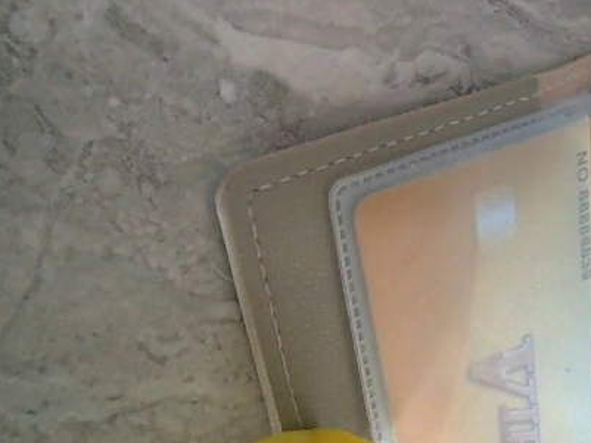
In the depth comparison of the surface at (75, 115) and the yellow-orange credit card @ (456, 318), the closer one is the surface at (75, 115).
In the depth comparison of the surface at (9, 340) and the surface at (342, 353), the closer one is the surface at (9, 340).
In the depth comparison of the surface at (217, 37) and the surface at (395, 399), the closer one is the surface at (217, 37).
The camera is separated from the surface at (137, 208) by seventy-three millimetres.
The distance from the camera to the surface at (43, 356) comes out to seventy millimetres.
